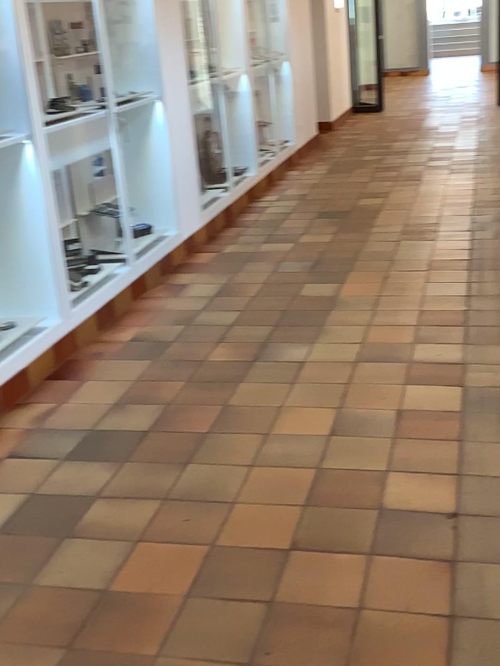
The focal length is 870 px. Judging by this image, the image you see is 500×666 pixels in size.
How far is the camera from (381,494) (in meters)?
3.02

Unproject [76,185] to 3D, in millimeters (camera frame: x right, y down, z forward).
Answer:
(-967, -827, 4856)

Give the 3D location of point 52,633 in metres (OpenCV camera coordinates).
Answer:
(-0.55, 0.83, 2.52)

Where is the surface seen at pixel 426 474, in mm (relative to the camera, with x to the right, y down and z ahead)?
(631, 502, 3105)

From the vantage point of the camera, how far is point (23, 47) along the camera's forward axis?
4.16 metres

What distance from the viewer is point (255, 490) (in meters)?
3.12

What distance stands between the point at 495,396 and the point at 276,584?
1.46 metres

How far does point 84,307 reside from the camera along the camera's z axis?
484 cm

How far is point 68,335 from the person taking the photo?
469 cm

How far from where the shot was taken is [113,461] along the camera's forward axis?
342 centimetres

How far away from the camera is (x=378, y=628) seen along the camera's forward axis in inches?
94.2

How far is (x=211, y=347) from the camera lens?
446 cm

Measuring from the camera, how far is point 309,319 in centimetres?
470
